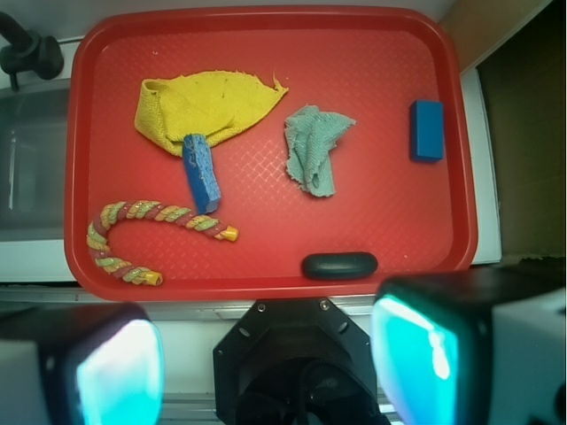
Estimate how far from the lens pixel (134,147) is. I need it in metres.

about 0.296m

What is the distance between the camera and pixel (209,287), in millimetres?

about 276mm

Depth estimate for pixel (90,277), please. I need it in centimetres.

about 27.4cm

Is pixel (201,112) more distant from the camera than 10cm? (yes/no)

yes

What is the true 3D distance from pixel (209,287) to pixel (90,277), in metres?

about 0.116m

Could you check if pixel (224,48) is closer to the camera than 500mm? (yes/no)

yes

